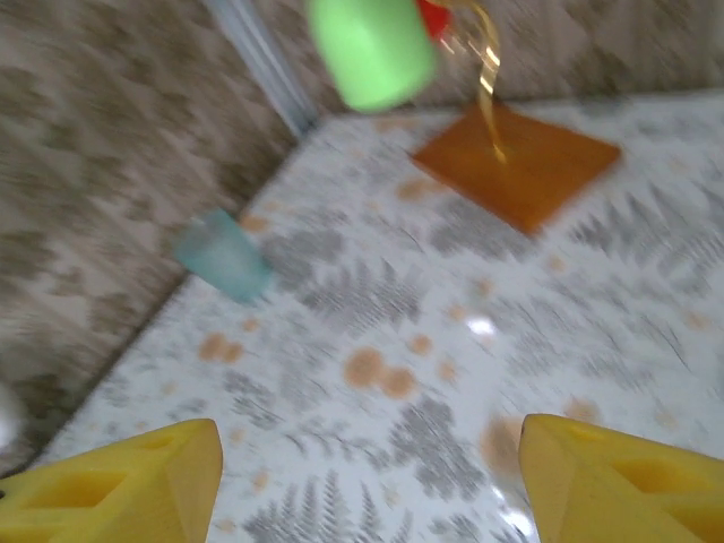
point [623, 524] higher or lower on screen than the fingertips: lower
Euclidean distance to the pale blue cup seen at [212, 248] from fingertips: 42.1 centimeters
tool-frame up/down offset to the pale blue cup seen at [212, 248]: 10.7 centimeters down
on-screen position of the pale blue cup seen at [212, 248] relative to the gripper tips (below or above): above
